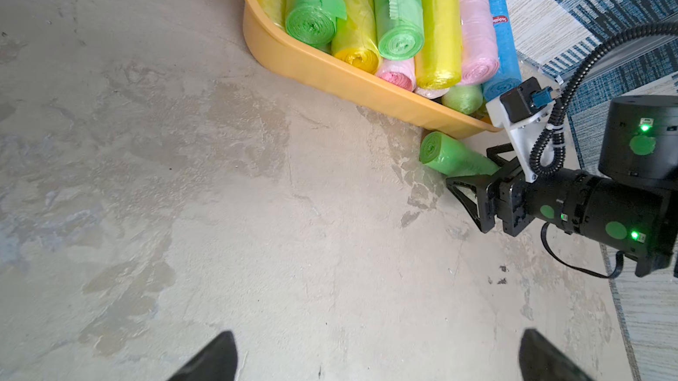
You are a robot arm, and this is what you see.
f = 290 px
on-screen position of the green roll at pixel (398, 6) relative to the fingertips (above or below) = above
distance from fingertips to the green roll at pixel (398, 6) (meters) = 0.236
